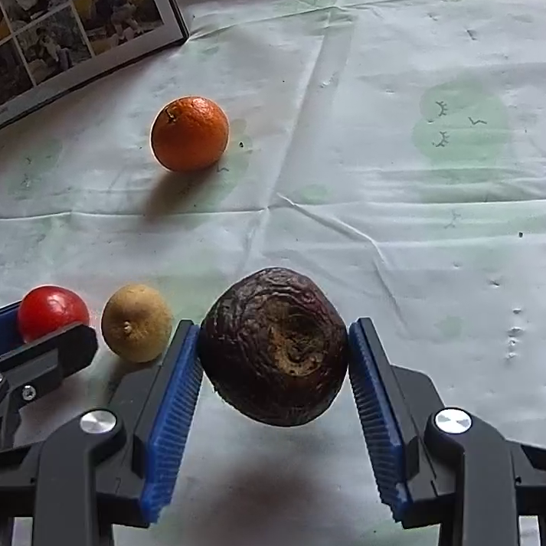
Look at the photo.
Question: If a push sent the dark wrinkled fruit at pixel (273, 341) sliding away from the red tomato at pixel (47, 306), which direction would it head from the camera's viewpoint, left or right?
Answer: right

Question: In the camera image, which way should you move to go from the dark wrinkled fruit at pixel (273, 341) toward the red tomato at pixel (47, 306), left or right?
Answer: left

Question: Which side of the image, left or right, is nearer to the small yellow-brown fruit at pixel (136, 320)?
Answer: left

